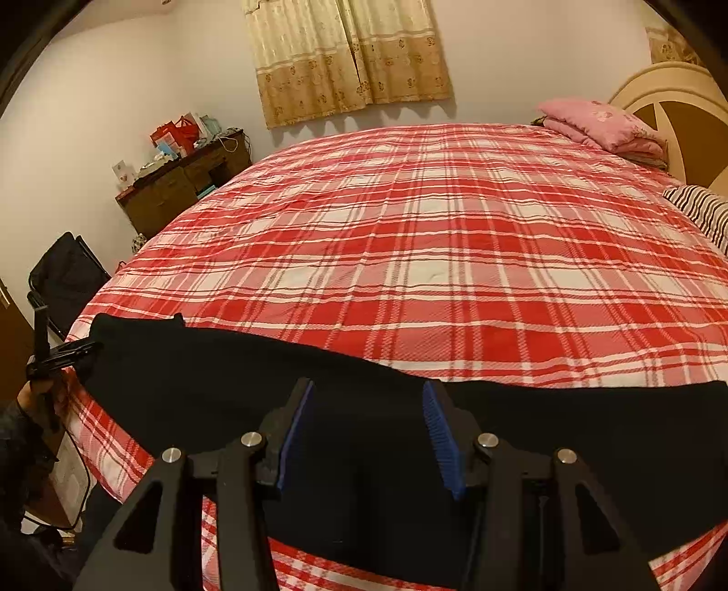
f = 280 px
1. Which has the lower depth value, point 401,308 or point 465,97? Format: JSON
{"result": "point 401,308"}
2. Who is nearer to the camera, point 256,128 or point 192,179? Format: JSON
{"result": "point 192,179"}
3. Say how much deeper point 271,133 sits than point 380,191. Give it in feet. Format: JSON
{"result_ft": 5.0}
4. How far away from the viewer does point 474,298 sit? Give it in feet. Format: JSON
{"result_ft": 0.8}
5. What's the straight distance from point 401,308 over to point 474,298? Give it in feet. Format: JSON
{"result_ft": 0.2}
